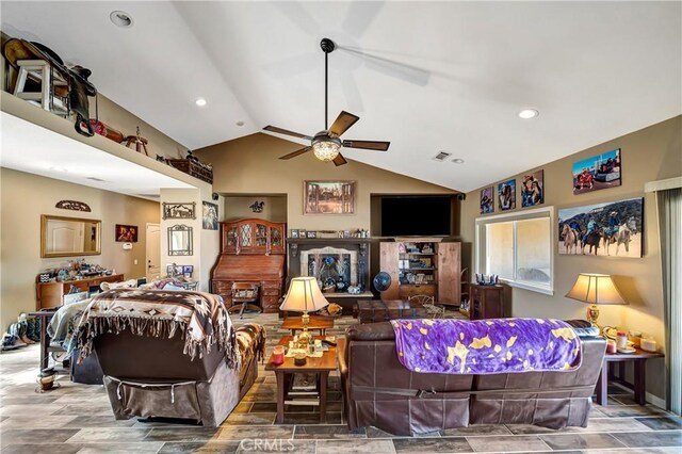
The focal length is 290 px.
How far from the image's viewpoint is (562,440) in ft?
7.29

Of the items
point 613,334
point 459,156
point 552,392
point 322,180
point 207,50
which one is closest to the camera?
point 552,392

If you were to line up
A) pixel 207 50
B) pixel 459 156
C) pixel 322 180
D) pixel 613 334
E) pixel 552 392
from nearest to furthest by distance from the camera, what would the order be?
pixel 552 392, pixel 613 334, pixel 207 50, pixel 459 156, pixel 322 180

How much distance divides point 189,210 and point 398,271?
4.64 metres

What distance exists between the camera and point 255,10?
2.59 meters

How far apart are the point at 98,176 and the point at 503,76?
5.73 meters

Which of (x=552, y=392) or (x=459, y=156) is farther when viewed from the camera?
(x=459, y=156)

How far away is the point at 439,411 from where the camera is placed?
2221mm

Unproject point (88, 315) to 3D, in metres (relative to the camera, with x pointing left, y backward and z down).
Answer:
(1.80, -2.04, 0.64)

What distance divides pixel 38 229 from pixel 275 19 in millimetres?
5115

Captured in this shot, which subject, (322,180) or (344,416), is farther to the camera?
(322,180)

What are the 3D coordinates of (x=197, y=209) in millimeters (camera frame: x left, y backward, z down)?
(2926, -5836, -359)

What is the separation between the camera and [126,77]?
3.59 metres

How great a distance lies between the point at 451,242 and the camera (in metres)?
6.62

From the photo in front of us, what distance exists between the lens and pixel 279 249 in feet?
22.3

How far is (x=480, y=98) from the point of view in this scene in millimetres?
3084

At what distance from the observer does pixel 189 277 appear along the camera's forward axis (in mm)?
5766

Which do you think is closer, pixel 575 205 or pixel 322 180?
pixel 575 205

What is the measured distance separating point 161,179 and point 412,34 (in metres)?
4.41

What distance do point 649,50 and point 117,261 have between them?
8.68 meters

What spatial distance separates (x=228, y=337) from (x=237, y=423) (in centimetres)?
79

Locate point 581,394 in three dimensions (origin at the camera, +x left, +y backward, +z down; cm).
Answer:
(-192, -228, 134)

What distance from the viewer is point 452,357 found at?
207cm
